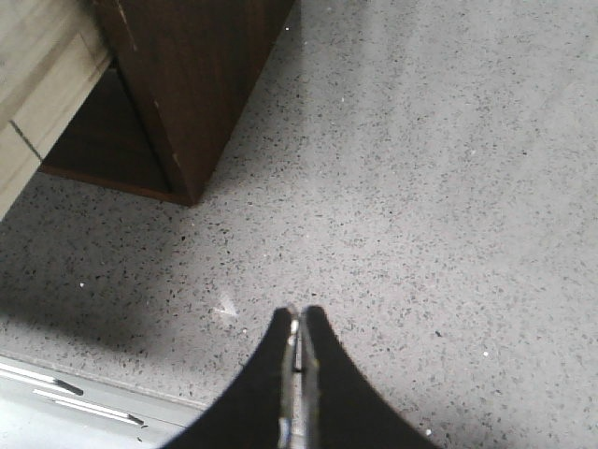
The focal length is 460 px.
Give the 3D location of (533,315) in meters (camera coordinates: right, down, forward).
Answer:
(0.131, 0.057, 0.262)

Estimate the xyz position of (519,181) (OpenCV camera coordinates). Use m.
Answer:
(0.147, -0.023, 0.312)

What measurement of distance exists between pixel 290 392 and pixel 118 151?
0.22 metres

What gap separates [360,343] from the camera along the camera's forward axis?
25.5 cm

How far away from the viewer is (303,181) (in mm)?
313

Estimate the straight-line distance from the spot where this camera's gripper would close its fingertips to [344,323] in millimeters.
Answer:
148

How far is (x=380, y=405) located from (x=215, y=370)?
0.629 feet

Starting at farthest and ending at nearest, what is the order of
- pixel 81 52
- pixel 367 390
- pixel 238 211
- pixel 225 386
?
pixel 238 211, pixel 225 386, pixel 81 52, pixel 367 390

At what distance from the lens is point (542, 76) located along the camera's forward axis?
36.6 cm

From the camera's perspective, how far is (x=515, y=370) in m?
0.25

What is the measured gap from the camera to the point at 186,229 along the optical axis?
0.965 ft

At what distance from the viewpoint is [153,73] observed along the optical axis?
0.21m

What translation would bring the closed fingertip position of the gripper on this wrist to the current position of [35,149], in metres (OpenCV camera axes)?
(-0.103, -0.057, 0.060)

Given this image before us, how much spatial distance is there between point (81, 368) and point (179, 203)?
111 millimetres

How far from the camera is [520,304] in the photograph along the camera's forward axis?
0.27m

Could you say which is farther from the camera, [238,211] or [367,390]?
[238,211]

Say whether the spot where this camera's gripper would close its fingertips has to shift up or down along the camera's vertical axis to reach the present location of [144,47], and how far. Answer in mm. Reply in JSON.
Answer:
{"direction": "up", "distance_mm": 105}

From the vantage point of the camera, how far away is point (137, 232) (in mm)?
294

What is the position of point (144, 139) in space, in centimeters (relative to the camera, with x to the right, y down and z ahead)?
(-8.5, -4.0, 24.7)

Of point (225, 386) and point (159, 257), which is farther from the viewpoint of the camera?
point (159, 257)

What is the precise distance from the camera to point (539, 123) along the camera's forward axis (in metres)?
0.34

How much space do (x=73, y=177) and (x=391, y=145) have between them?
221 millimetres

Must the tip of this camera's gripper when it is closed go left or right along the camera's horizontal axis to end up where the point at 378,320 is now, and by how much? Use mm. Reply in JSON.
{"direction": "right", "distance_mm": 43}

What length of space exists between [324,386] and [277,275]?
7.83 inches

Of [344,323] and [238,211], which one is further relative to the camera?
[238,211]

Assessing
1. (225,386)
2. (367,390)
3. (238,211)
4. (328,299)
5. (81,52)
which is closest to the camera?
(367,390)

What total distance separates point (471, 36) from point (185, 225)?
0.29m
